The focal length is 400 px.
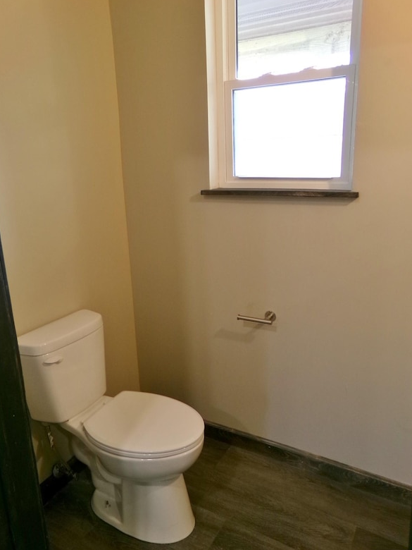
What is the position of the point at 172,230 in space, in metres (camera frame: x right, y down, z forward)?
(-0.16, -0.22, 1.97)

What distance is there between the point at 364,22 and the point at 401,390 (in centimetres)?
138

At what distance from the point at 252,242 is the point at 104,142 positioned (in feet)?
2.79

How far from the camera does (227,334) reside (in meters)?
1.95

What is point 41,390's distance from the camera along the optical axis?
5.04 ft

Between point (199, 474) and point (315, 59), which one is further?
point (199, 474)

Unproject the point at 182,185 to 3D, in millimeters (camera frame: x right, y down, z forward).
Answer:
(-113, -425, 1877)

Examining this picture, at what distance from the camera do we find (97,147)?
1852 mm

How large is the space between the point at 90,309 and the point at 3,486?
1.07 metres

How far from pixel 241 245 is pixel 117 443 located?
956 mm

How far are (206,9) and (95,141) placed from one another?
73cm

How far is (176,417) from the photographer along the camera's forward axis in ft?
5.17

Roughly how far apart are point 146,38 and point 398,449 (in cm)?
208

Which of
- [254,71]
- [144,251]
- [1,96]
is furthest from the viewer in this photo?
[144,251]

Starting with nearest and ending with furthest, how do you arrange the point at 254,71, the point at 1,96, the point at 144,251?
the point at 1,96 → the point at 254,71 → the point at 144,251

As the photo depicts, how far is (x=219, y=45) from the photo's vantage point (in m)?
1.70

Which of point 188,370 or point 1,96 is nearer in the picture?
point 1,96

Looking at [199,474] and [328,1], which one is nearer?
[328,1]

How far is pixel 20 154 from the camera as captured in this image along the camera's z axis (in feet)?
4.94

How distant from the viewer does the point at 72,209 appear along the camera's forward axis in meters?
1.75

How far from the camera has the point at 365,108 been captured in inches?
56.2

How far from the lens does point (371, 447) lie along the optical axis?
1.73 m

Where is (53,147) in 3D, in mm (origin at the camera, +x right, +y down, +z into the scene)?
(-624, -525, 1630)
